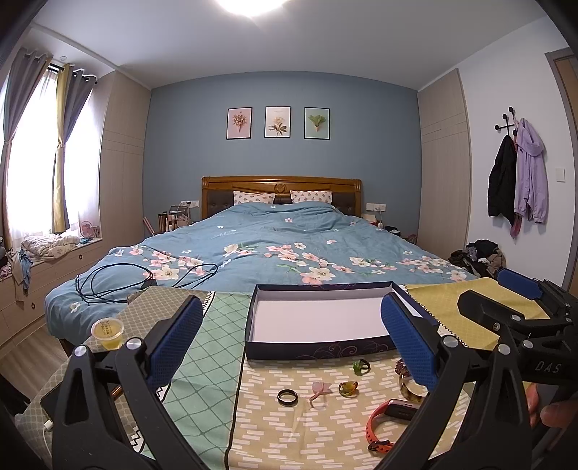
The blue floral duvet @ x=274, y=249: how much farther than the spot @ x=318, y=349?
approximately 26.3 inches
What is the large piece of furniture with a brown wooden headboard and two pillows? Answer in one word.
Bed
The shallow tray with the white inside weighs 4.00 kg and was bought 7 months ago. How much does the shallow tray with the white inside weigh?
4.00 kg
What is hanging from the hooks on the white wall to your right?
A black and a purple garment
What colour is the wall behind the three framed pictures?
The wall is greyish blue.
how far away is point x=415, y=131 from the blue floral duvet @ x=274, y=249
approximately 101.8 inches
